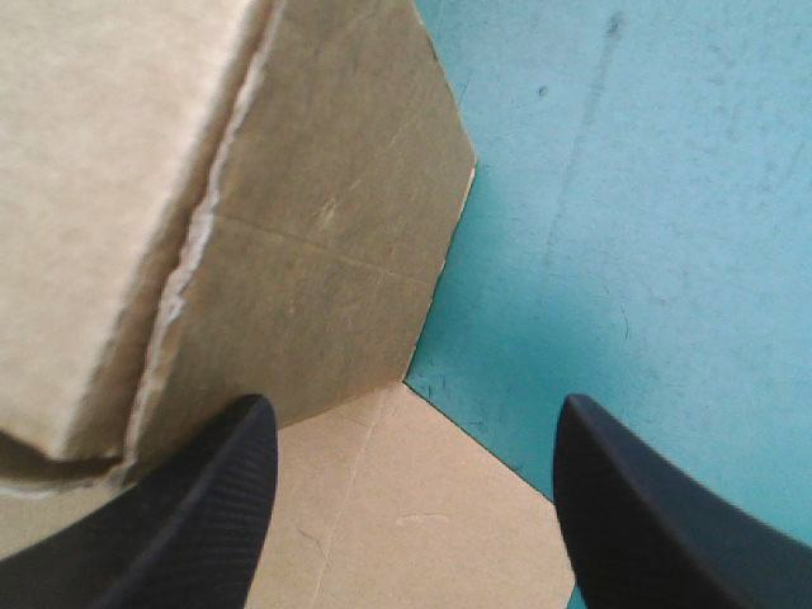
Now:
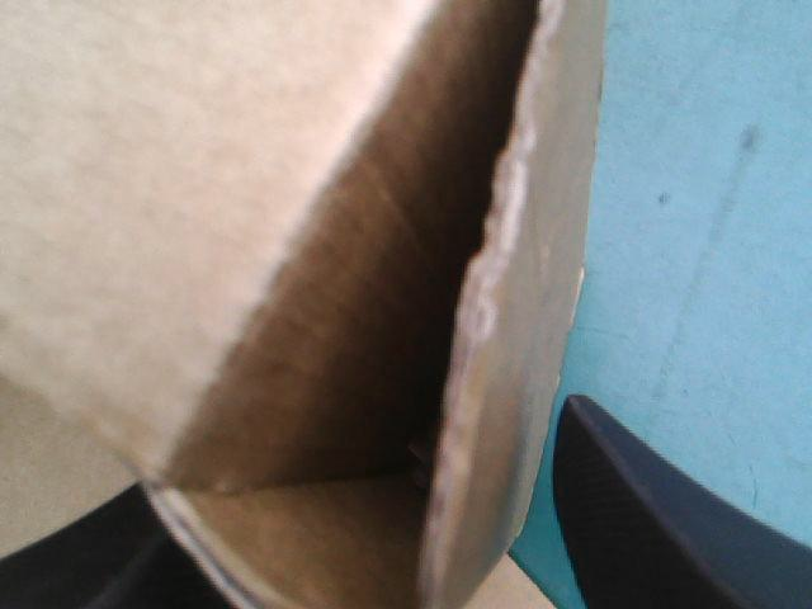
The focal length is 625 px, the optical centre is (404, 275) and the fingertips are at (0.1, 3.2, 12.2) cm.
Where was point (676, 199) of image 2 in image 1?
[553, 90]
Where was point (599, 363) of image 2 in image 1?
[497, 244]
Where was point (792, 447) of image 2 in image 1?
[654, 288]
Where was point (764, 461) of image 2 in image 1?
[633, 303]
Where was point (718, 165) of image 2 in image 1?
[588, 54]
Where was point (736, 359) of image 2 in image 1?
[608, 225]
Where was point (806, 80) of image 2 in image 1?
out of view
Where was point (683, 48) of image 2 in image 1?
out of view
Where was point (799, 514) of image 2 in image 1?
[662, 341]
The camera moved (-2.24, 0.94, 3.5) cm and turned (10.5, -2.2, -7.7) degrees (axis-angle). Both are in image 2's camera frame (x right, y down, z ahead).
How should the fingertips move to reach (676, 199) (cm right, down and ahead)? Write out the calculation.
Match in image 1: (553, 90)
Lens distortion: small
With the camera's turn undone = (553, 90) rotated by (-10.5, 2.2, 7.7) degrees = (589, 230)
Parallax in x = 589 − 676 = -87 px
Pixels from centre = 589 − 404 = 185 px
Depth = (focal length × move right − pixels from centre × move ahead) / parallax = (625 × (-2.24) − 185 × 3.5) / (-87) = (-1400 − 647.5) / (-87) = -2047.5 / (-87) = 23.5 cm
Right of the camera = (x − centre x) × depth / focal length = (676 − 404) × 23.5 / 625 = 10.2 cm
Down from the camera = (y − centre y) × depth / focal length = (199 − 275) × 23.5 / 625 = -2.9 cm
From the fingertips = (right, down, depth) − fingertips = (10.2, -2.9, 23.5) − (0.1, 3.2, 12.2) = (10.1, -6.1, 11.3) cm
Is that point where the fingertips would close? no
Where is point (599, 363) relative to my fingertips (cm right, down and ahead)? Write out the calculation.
Match in image 1: (497, 244)
Lens distortion: small
With the camera's turn undone = (497, 244) rotated by (-10.5, 2.2, 7.7) degrees = (518, 374)
Parallax in x = 518 − 599 = -81 px
Pixels from centre = 518 − 404 = 114 px
Depth = (focal length × move right − pixels from centre × move ahead) / parallax = (625 × (-2.24) − 114 × 3.5) / (-81) = (-1400 − 399) / (-81) = -1799 / (-81) = 22.2 cm
Right of the camera = (x − centre x) × depth / focal length = (599 − 404) × 22.2 / 625 = 6.9 cm
Down from the camera = (y − centre y) × depth / focal length = (363 − 275) × 22.2 / 625 = 3.1 cm
From the fingertips = (right, down, depth) − fingertips = (6.9, 3.1, 22.2) − (0.1, 3.2, 12.2) = (6.8, -0.1, 10.0) cm
Is that point where the fingertips would close? no
